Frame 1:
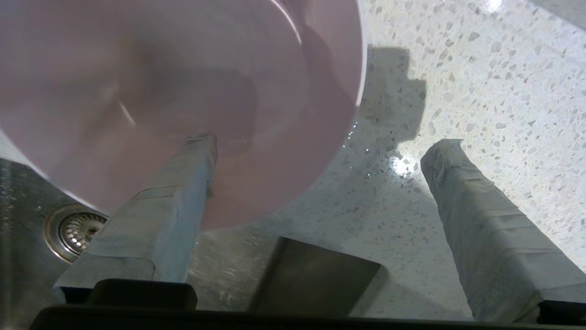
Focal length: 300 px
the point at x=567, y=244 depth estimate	185 mm
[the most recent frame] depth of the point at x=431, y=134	158 mm
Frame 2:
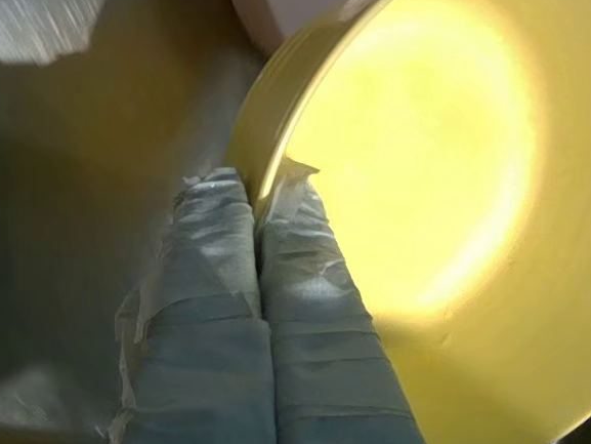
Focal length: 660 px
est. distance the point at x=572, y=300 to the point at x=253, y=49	161 mm
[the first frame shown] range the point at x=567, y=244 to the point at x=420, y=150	122 mm
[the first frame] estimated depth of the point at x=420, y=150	163 mm
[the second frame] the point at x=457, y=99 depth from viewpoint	198 mm
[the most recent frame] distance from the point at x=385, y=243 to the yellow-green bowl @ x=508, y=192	42 mm
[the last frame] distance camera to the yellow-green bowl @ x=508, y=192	214 mm
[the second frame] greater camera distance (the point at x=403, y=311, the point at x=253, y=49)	The point at x=253, y=49
